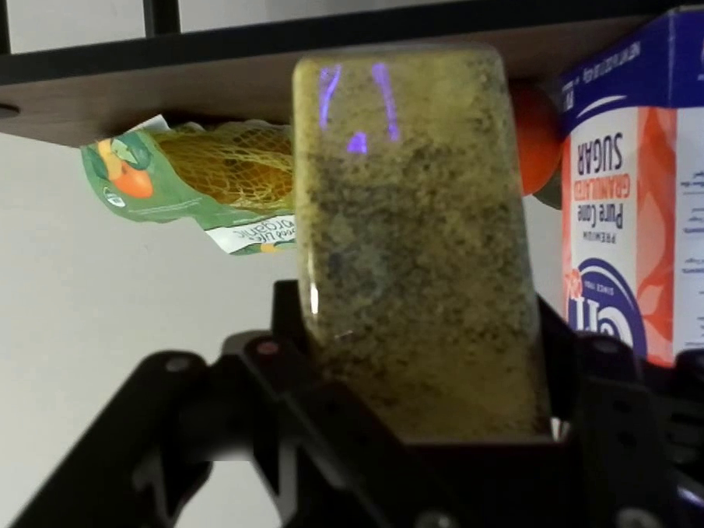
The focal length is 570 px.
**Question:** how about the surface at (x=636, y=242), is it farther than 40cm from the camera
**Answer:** no

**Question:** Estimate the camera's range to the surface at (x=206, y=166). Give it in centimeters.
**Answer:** I'd estimate 31.3cm.

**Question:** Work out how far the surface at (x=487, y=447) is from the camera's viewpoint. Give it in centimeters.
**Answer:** 9.8cm or so.

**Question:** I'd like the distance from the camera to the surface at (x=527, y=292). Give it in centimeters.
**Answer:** I'd estimate 13.9cm.

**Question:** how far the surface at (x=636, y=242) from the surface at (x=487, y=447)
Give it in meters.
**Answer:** I get 0.147m.

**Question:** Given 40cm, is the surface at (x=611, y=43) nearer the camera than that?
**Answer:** yes

